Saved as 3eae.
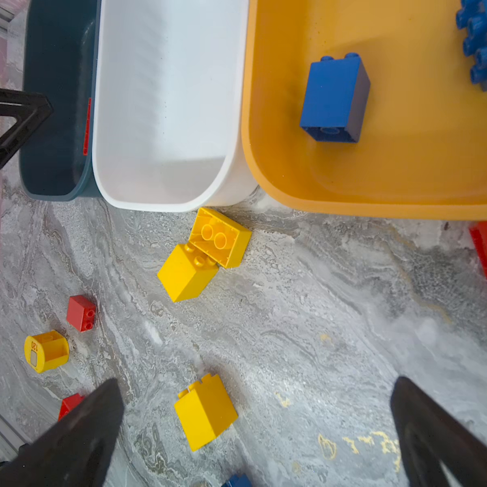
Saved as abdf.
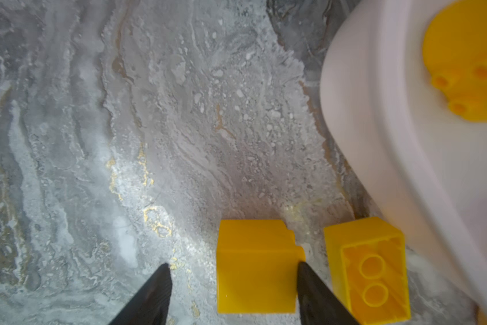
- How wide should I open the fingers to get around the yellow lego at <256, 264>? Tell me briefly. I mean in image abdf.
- 3.8 centimeters
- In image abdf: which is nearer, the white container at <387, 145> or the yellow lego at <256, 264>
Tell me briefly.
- The white container, by the look of it.
